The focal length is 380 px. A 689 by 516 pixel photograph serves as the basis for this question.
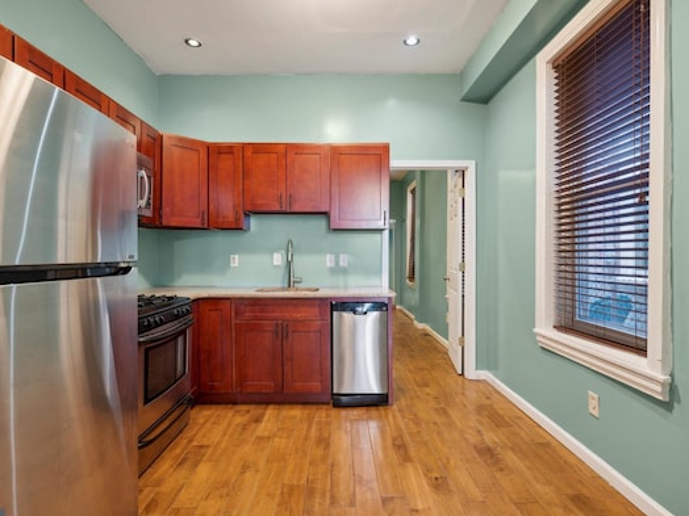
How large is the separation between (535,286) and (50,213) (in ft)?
9.26

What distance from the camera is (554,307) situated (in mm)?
2622

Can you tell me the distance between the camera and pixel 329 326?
3.03 m

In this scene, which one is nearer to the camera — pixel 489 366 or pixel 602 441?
pixel 602 441

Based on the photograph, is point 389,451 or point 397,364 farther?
point 397,364

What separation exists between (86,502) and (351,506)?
1.15 meters

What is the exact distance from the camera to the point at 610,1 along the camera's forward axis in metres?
2.01

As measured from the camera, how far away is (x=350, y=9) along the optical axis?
267 centimetres

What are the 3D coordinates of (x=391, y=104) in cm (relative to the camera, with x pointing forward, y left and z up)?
(365, -45, 149)

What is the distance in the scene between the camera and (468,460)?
222 cm

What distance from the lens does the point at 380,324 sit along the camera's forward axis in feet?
9.85

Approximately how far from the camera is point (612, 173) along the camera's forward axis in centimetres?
206

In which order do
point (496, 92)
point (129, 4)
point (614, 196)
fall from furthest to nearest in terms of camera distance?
point (496, 92)
point (129, 4)
point (614, 196)

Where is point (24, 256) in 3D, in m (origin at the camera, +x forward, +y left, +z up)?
(0.94, 0.82, 0.00)

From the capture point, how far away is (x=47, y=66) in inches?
75.5

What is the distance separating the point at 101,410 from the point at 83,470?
17cm

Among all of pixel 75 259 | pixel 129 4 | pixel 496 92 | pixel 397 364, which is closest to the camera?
pixel 75 259

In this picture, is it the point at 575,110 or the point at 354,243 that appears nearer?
the point at 575,110

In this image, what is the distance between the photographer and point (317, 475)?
2.04m

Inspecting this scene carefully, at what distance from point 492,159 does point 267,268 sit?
7.77 ft

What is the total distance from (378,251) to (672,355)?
7.76 feet

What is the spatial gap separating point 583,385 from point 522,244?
113cm

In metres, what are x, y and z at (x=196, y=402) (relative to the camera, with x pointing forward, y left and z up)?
(3.03, 1.21, -1.18)
